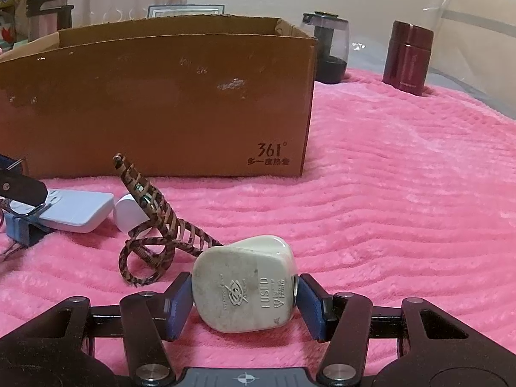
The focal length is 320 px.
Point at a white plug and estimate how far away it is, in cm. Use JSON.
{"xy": [246, 289], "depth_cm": 12.8}
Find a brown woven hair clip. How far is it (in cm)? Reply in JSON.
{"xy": [157, 216], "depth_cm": 17.3}
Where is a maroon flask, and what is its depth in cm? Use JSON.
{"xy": [408, 56], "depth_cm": 63.5}
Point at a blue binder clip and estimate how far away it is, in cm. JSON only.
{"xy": [18, 229], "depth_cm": 19.2}
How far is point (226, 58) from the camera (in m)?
0.22
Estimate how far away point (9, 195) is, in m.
0.16
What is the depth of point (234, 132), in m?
0.26
